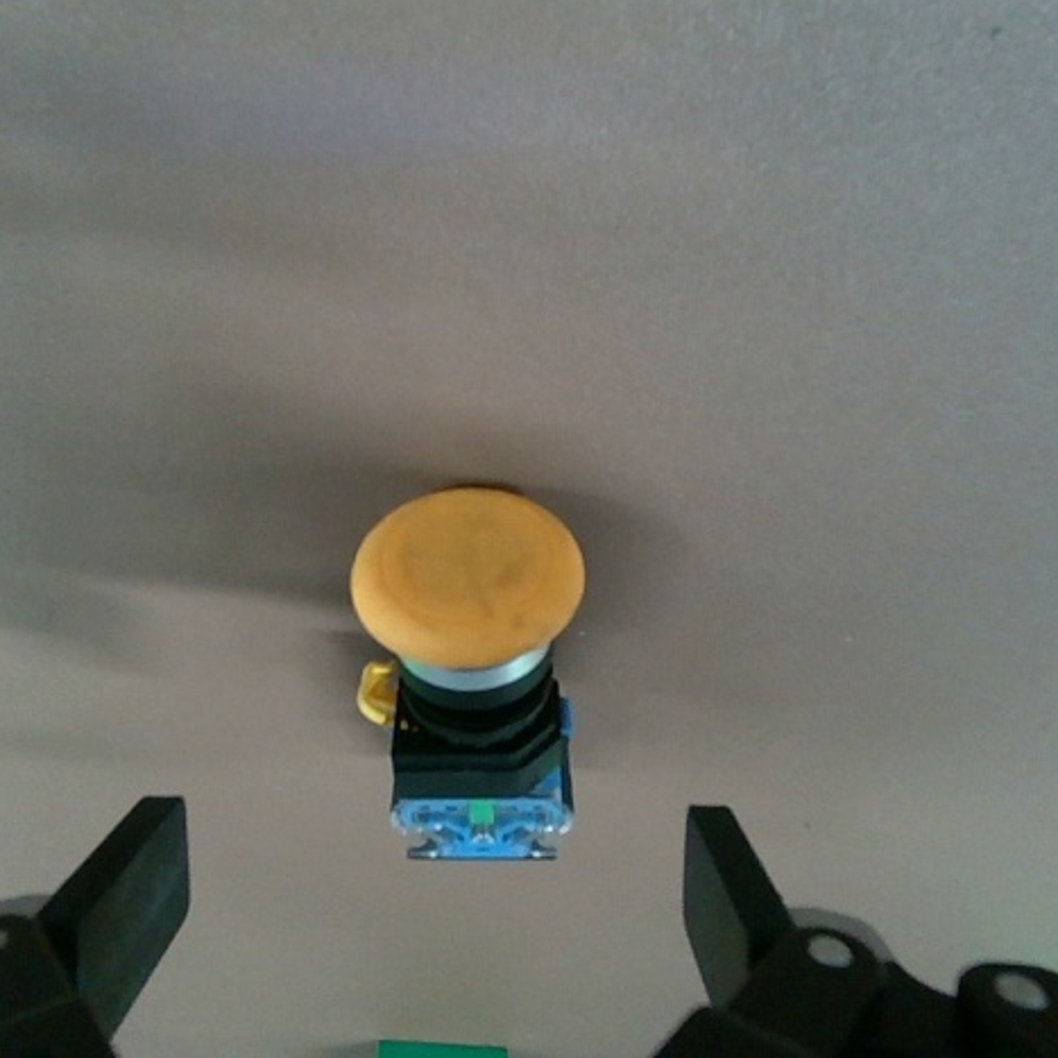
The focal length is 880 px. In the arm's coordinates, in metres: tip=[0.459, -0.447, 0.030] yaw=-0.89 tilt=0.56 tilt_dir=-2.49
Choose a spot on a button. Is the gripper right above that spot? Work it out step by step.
Button: at (467, 626)
Going straight down, the gripper lands at: (439, 808)
Gap right in the image ~ 0.008 m
Gap up in the image ~ 0.054 m
Image right, in the arm's axes = (cos(yaw), sin(yaw)) = (cos(-0.89), sin(-0.89)) = (0.629, -0.777)
Image up, in the arm's axes = (-sin(yaw), cos(yaw)) = (0.777, 0.629)
Move = gap right * image right + gap up * image up = 0.008 * (0.629, -0.777) + 0.054 * (0.777, 0.629) = (0.047, 0.028) m
Goal = tip + move = (0.459, -0.447) + (0.047, 0.028) = (0.506, -0.419) m
Distance to move = sqrt(0.047**2 + 0.028**2) = 0.055 m
Lined up (within 0.02 m)? 0.055 >= 0.02, so no
